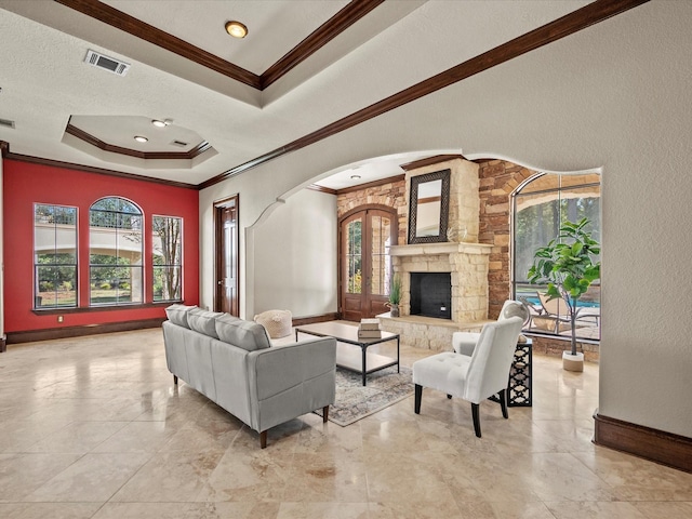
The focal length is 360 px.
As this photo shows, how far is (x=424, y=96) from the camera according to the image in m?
3.33

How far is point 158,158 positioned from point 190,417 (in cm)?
499

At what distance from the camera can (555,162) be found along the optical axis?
2.58 m

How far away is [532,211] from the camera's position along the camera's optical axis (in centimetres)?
525

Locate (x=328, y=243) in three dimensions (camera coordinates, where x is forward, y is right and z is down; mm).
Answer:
(7836, -390, -343)

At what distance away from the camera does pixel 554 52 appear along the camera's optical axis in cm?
258

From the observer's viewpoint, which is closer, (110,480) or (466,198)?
(110,480)

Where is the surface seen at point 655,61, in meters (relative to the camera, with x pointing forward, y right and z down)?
(2.19, 1.89, -1.21)

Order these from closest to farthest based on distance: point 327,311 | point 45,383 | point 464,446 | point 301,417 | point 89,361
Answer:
point 464,446 < point 301,417 < point 45,383 < point 89,361 < point 327,311

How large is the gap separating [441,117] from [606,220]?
1572mm

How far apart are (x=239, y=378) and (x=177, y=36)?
9.21ft

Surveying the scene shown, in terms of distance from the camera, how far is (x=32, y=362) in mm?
4527

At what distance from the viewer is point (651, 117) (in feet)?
7.27

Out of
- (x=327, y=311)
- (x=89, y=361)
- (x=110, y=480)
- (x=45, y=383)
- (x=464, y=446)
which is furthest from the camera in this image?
(x=327, y=311)

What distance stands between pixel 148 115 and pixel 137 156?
2570mm

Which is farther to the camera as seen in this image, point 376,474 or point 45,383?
point 45,383

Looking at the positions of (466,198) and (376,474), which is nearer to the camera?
(376,474)

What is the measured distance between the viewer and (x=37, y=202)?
18.7 feet

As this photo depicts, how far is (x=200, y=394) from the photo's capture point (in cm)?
347

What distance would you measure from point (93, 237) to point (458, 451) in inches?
261

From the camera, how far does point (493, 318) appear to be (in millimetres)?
5504

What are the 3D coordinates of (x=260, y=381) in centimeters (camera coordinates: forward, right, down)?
(241, -58, 82)

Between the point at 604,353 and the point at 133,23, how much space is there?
13.8 feet
